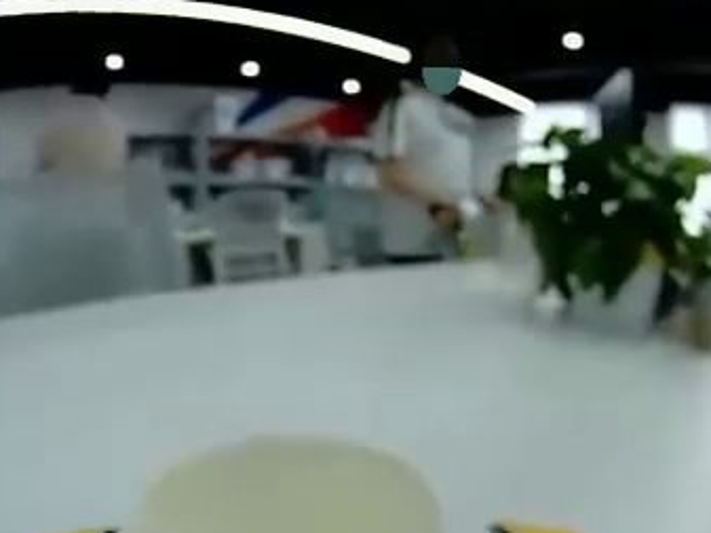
how much behind the point at (328, 521) is the point at (471, 405) Answer: ~25.1 centimeters
Which is the closer of the two, the point at (13, 161) or the point at (203, 346)? Answer: the point at (203, 346)
Estimate depth: the point at (528, 131). Answer: ~572.9 centimeters
For this image, determine the depth of the point at (203, 159). Answer: ~495.5 centimeters
Compute the norm of the vector from the point at (85, 319) to the point at (13, 161). Answer: ~447.8 centimeters
Judging from the image, how far is the point at (471, 405) from the point at (528, 131)? Answer: ~619.7 centimeters
Range to the point at (85, 319)? Answer: ~59.6 centimeters
